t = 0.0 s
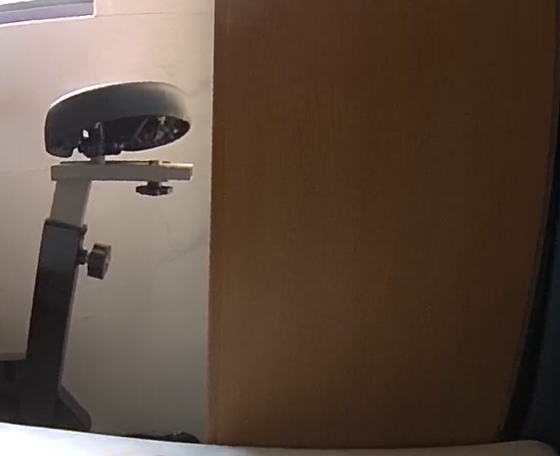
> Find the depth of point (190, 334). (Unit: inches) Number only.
46.9
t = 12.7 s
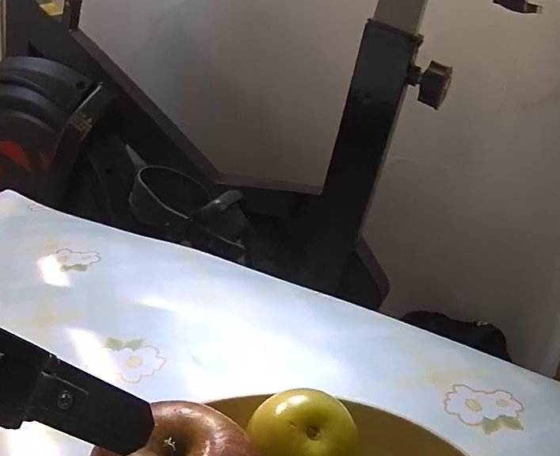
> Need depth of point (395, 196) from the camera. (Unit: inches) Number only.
40.5
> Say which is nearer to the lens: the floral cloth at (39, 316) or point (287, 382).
point (287, 382)
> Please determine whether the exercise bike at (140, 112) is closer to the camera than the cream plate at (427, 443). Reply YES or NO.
NO
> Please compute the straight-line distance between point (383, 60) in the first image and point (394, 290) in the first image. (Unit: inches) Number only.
8.2
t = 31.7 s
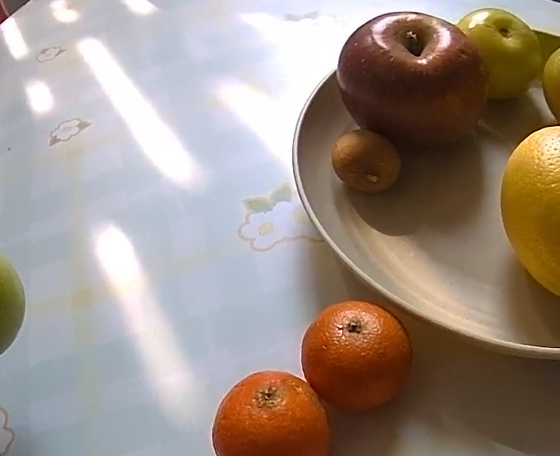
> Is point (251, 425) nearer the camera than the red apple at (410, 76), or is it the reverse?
point (251, 425)
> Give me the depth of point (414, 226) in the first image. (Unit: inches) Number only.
20.9
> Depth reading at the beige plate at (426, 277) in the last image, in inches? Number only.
9.1
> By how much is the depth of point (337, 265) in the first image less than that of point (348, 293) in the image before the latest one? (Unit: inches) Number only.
11.4
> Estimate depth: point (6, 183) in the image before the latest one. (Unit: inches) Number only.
40.2
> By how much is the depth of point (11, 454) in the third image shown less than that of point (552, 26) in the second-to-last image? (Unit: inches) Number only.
22.9
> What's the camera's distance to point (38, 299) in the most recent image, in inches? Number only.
10.5
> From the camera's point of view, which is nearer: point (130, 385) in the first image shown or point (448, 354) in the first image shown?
point (448, 354) in the first image shown
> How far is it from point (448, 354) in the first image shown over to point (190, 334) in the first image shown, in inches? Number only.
28.7
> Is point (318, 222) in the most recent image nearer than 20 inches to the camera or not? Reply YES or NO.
YES
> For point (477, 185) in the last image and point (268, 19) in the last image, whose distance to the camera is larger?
point (268, 19) in the last image
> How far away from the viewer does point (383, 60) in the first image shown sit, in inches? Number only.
19.6
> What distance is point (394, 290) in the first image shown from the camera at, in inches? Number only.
21.4
